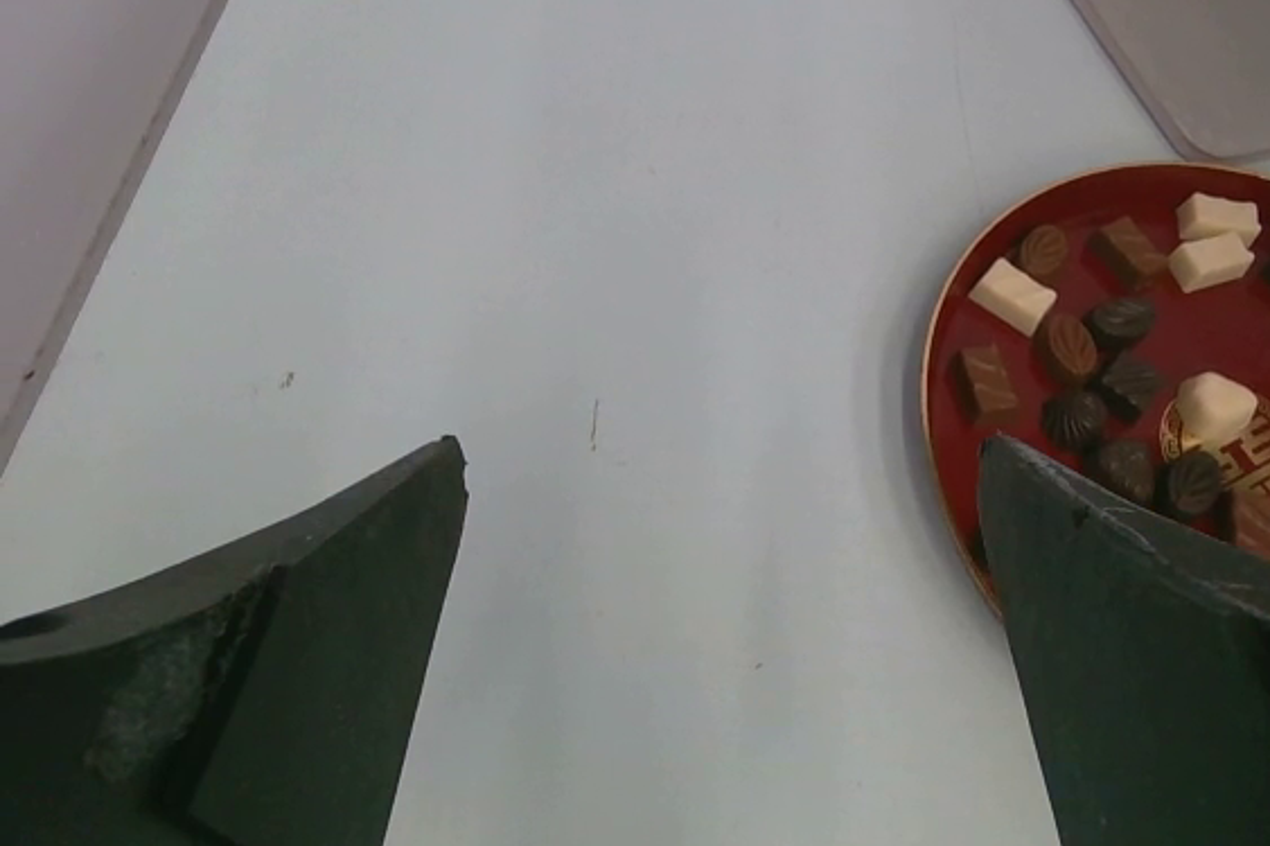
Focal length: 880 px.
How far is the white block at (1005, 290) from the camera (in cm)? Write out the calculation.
Real size ≈ 3.2 cm
Endpoints: (984, 276), (1042, 315)
Size in the image = √((1042 - 984)² + (315 - 276)²) = 70 px
Distance from the camera = focal length × real size / size in the image = 880 × 3.2 / 70 = 40.2 cm
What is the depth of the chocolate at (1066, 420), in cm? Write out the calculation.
Real size ≈ 2.5 cm
Endpoints: (1043, 420), (1104, 420)
Size in the image = 1104 - 1043 = 61 px
Distance from the camera = focal length × real size / size in the image = 880 × 2.5 / 61 = 36.1 cm
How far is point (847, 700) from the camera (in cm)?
34.2
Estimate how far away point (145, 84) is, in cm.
49.5
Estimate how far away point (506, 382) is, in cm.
39.9
